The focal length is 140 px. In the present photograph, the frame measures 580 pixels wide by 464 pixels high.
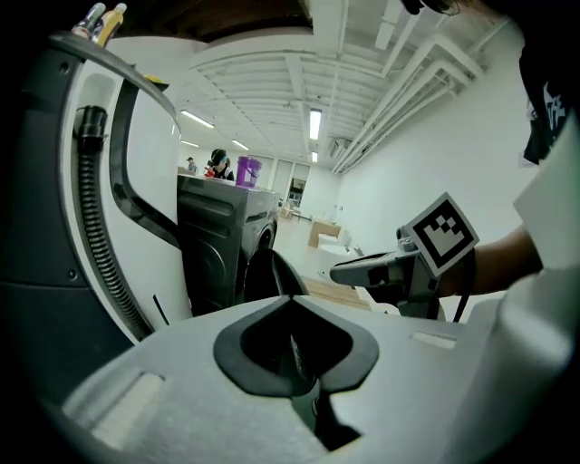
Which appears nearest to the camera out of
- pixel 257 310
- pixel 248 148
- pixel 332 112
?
pixel 257 310

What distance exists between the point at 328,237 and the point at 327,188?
281.3 cm

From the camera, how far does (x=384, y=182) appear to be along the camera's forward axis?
1865 mm

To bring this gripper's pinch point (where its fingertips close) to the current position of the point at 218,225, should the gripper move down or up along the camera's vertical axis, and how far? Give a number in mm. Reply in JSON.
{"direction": "up", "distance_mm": 75}

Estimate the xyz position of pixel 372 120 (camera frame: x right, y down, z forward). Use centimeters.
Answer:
(123.1, -161.4, 150.1)

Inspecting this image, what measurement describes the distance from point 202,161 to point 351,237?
18.499ft

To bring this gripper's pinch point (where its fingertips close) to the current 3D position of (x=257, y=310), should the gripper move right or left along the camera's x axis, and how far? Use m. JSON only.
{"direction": "left", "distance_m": 0.029}

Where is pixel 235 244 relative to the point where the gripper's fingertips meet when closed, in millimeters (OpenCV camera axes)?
(-214, -2, 394)

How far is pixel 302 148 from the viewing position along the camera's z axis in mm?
4252

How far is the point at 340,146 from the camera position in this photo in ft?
10.071

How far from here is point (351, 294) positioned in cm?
165.4

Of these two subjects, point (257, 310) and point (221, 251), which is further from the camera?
point (221, 251)

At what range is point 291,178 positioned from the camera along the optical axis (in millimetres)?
5093

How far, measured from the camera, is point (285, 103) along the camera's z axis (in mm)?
2037

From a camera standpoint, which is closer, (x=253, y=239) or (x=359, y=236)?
(x=253, y=239)

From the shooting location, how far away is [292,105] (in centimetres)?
208.0

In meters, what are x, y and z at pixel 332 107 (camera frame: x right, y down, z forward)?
(0.740, -2.119, 1.819)

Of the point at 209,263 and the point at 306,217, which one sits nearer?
the point at 209,263

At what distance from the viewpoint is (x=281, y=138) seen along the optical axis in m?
3.857

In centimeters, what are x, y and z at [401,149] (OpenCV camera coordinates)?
(160.6, -116.2, 147.0)

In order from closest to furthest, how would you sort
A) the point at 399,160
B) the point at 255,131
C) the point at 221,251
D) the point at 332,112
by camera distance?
the point at 221,251 → the point at 399,160 → the point at 332,112 → the point at 255,131

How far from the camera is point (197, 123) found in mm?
3023

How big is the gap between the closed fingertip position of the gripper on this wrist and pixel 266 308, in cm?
3.3

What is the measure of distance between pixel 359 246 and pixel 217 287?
2.327 meters

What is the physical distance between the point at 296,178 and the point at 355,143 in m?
2.830

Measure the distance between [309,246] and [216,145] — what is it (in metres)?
5.180

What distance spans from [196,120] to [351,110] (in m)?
4.062
